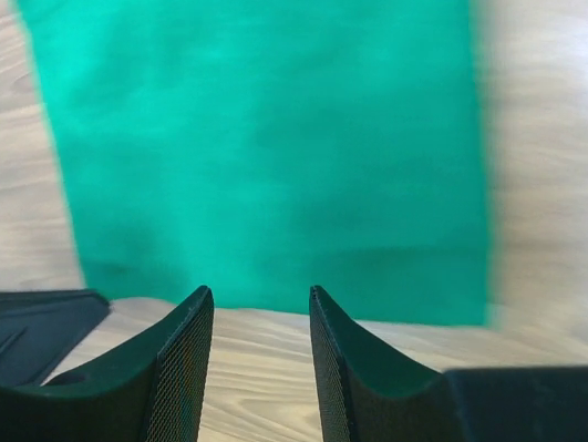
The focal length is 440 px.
Quick one: depth of the spot at pixel <116, 245> in inches?
10.4 in
Give me the depth of the spot at pixel <88, 321>. [inches]
7.8 in
Seen from the camera, which is farther off, the spot at pixel <95, 367> or the spot at pixel <158, 168>?
The spot at pixel <158, 168>
Looking at this photo, what's the depth of the spot at pixel <92, 135> in inches?
10.0 in
Roughly how far is the spot at pixel <92, 135> from the spot at pixel <313, 225> in the actual scene in inches?
5.9 in
Could you tell me how far apart the spot at pixel <88, 321> and the spot at pixel <95, 367> really are in inches?
5.2 in
is the spot at pixel <132, 41> further away than 19 in from cam
Reply YES or NO.
NO
Report the depth value at the spot at pixel <313, 225>. [inches]
7.9 in
